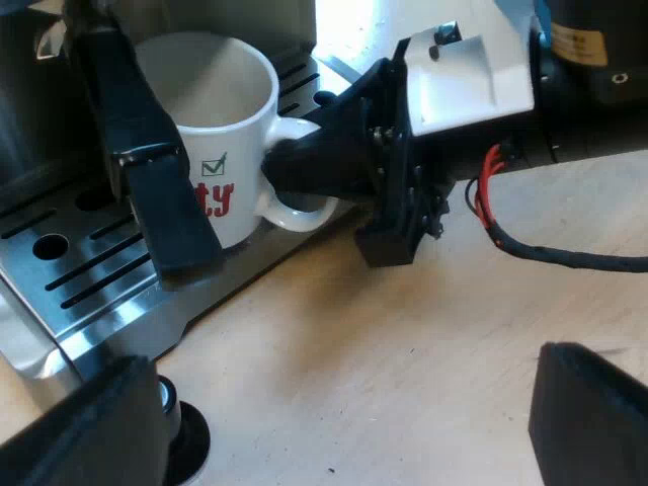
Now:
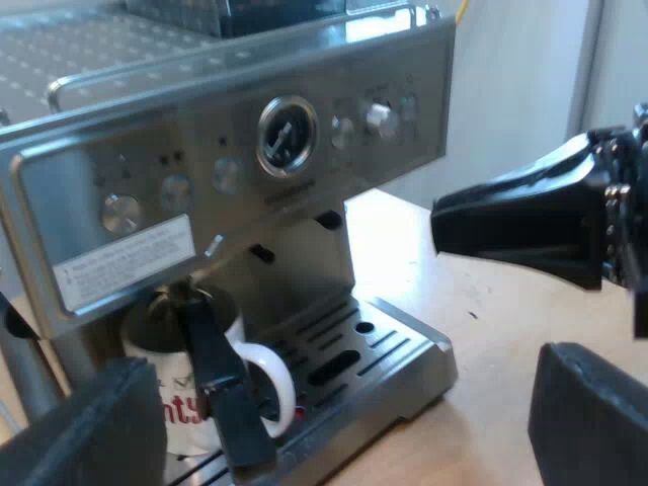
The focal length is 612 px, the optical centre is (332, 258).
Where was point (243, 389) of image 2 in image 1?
[177, 161]
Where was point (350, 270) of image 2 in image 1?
[311, 26]
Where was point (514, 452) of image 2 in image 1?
[478, 251]
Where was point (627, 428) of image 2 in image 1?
on the gripper
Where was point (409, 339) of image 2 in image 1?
hidden
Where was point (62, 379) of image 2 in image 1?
out of view
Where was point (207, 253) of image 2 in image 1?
out of view
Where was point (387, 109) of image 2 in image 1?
out of view
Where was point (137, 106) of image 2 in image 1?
out of view
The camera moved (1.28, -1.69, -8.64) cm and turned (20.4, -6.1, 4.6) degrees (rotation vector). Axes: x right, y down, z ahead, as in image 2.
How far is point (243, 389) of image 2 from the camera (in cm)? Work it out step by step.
Match in image 1: (177, 161)
Lens distortion: small
With the camera's turn undone = (177, 161) rotated by (-20.4, 6.1, -4.6) degrees = (246, 391)
Disparity in x = 246 − 243 = 3 px, too small to triangulate
Estimated depth ≈ 29.9 cm
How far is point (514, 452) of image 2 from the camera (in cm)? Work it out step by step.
Match in image 1: (478, 251)
Lens distortion: small
With the camera's turn undone = (478, 251) rotated by (-20.4, 6.1, -4.6) degrees = (569, 465)
Disparity in x = 569 − 514 = 55 px
Pixels from centre = 569 − 332 = 237 px
Depth = (focal length × move right − pixels from centre × move ahead) ÷ disparity = (612 × 1.28 − 237 × (-8.64)) ÷ 55 = (783.36 − (-2047.68)) ÷ 55 = 2831.04 ÷ 55 = 51.5 cm
